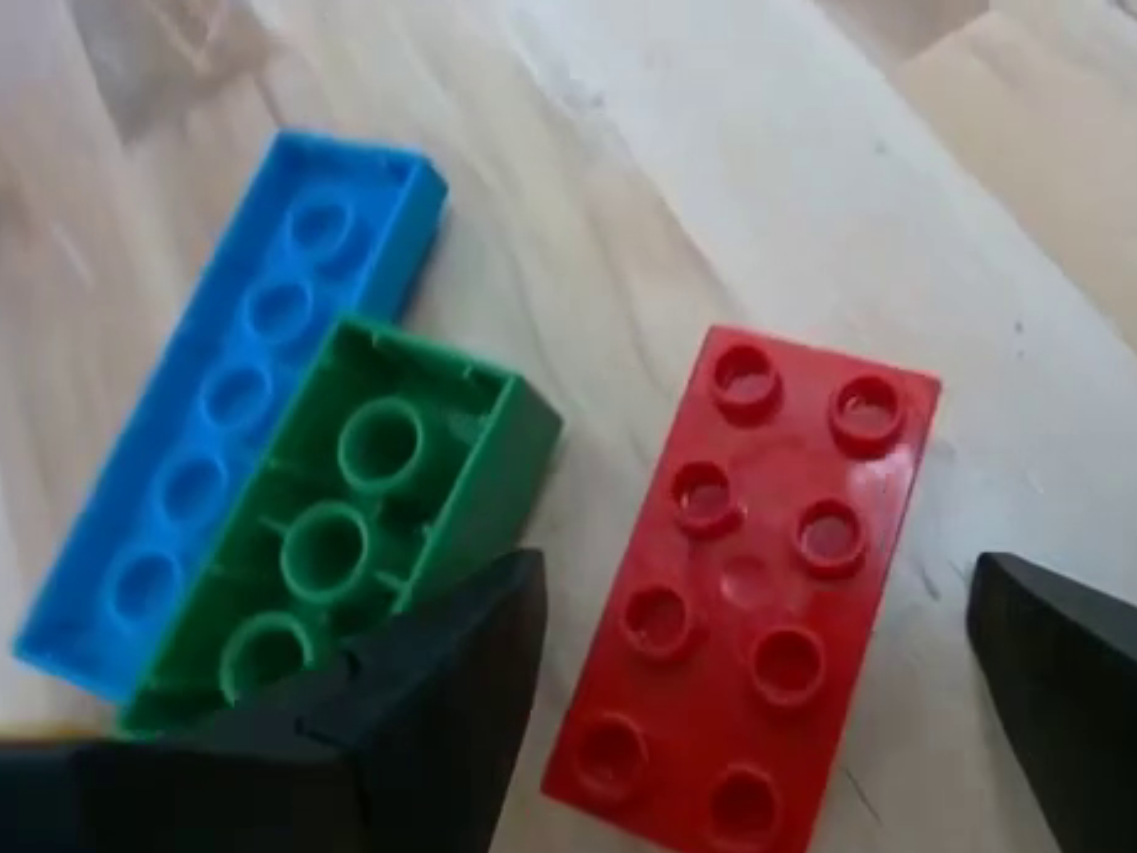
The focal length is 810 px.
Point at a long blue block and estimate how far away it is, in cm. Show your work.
Location: (233, 408)
Endpoints: (93, 691), (380, 146)
Apparent span = sqrt((380 - 93)^2 + (691 - 146)^2) = 616 px
Real span: about 8.7 cm
Depth = focal length * real span / apparent span = 810 * 8.7 / 616 = 11.4 cm
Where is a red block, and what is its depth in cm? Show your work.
Location: (751, 605)
Endpoints: (623, 562), (868, 638)
Apparent span = sqrt((868 - 623)^2 + (638 - 562)^2) = 257 px
Real span: about 2.8 cm
Depth = focal length * real span / apparent span = 810 * 2.8 / 257 = 8.8 cm
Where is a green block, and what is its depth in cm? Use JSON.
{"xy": [346, 528], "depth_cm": 9.9}
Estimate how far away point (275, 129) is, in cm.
14.6
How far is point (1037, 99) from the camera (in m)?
0.119
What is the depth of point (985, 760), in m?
0.096
